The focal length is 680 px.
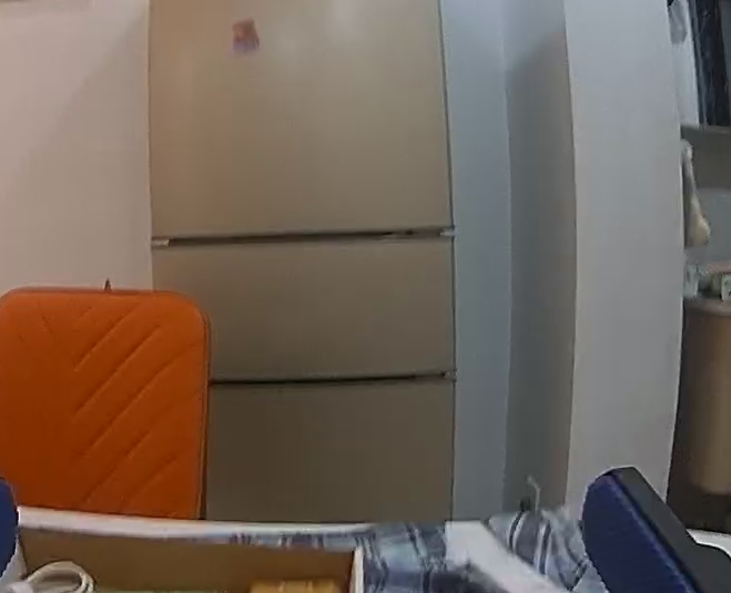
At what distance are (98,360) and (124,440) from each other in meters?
0.099

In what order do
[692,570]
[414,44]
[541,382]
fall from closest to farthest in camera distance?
[692,570]
[414,44]
[541,382]

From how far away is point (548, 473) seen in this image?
4.603 feet

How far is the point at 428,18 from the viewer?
1.124 metres

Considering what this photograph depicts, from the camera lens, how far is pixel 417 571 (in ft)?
1.445

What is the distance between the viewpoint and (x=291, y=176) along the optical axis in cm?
113.1

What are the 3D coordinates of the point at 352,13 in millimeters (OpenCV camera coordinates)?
(-17, -490, 1114)

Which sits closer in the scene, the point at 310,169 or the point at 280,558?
the point at 280,558

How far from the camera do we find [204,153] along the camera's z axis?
1.120 m

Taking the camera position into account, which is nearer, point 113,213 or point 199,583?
point 199,583

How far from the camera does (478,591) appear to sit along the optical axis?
1.271ft

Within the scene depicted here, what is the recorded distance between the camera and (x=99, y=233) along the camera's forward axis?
1.629 meters

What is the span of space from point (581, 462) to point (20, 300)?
1.053 metres

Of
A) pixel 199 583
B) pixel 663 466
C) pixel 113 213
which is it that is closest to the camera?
pixel 199 583

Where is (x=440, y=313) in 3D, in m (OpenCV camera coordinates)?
(0.130, 0.029, 1.167)

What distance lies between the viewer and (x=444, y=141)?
1.142m

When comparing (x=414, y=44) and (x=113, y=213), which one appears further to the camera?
(x=113, y=213)

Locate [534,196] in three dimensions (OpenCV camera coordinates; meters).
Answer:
(0.382, -0.221, 1.494)

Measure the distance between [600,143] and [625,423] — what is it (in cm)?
54.9

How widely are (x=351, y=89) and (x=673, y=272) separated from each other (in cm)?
71.8

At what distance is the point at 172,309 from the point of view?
720mm

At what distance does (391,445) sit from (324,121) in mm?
571

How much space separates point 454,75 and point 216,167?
2.587ft
